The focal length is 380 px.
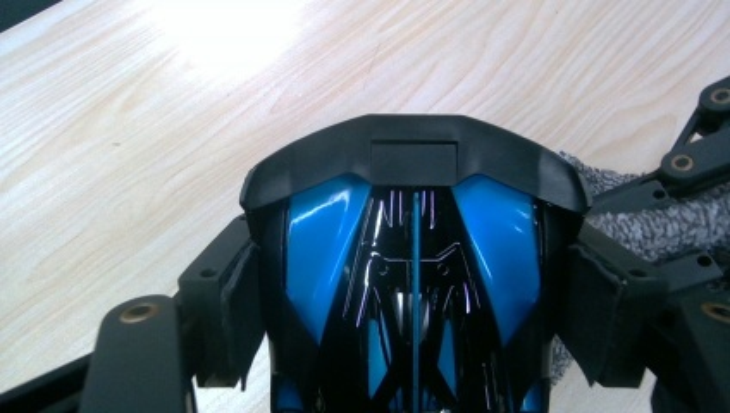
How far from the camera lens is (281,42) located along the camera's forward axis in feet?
0.868

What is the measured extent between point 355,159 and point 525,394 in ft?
0.185

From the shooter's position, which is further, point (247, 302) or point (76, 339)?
point (76, 339)

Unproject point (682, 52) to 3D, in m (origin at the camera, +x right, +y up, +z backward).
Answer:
(0.232, 0.113, -0.272)

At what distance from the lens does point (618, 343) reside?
0.206ft

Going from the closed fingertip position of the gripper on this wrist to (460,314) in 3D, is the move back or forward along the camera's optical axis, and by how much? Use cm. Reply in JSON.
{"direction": "back", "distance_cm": 4.2}

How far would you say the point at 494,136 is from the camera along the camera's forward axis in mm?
71

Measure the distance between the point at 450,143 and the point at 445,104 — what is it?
19.2 centimetres

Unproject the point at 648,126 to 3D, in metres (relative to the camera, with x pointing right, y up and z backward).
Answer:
(0.189, 0.054, -0.248)

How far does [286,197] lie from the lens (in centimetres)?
7.0

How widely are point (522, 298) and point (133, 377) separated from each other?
0.065 metres

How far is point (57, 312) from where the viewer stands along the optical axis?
19.9 centimetres

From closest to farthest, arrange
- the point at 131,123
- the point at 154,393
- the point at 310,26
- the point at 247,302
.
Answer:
1. the point at 154,393
2. the point at 247,302
3. the point at 131,123
4. the point at 310,26

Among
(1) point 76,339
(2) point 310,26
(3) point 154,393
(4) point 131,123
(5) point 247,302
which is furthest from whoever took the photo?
(2) point 310,26

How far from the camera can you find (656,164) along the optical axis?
23.8cm

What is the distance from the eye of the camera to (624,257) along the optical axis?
6.7 centimetres

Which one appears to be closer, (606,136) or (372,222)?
(372,222)

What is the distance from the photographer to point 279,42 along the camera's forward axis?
0.264 meters

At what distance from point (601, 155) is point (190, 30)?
295 millimetres

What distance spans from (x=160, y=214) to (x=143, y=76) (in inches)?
4.07

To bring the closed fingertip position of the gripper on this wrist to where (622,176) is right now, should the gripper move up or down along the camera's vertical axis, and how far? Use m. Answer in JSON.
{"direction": "up", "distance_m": 0.018}

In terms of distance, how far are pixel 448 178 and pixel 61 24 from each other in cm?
33.0

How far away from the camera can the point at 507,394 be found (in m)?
0.072

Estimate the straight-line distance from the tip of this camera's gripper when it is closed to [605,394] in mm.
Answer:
165

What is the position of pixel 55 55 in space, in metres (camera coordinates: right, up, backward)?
(-0.215, 0.105, -0.257)

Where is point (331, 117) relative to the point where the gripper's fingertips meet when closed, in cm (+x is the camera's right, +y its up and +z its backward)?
(-3.2, 6.5, -13.0)

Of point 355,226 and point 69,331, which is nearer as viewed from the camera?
point 355,226
